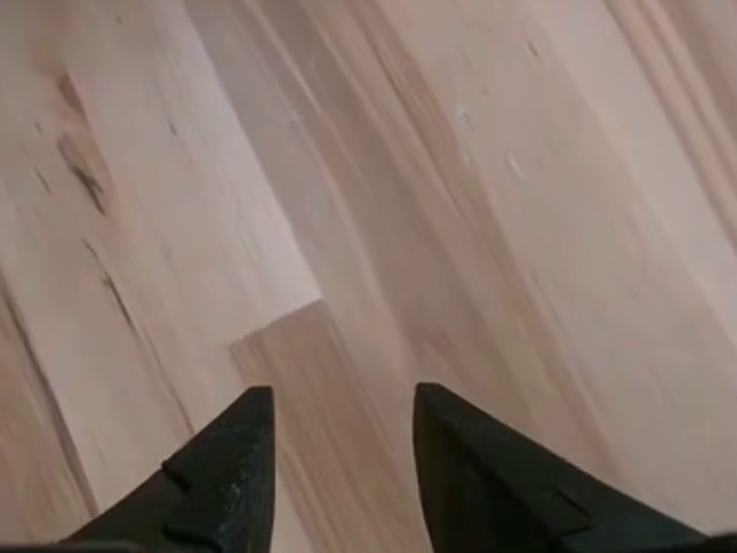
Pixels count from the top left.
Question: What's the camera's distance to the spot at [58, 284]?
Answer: ~0.191 metres

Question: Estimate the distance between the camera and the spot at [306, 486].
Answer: ~0.176 metres

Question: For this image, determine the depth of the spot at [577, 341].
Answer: ~0.175 metres

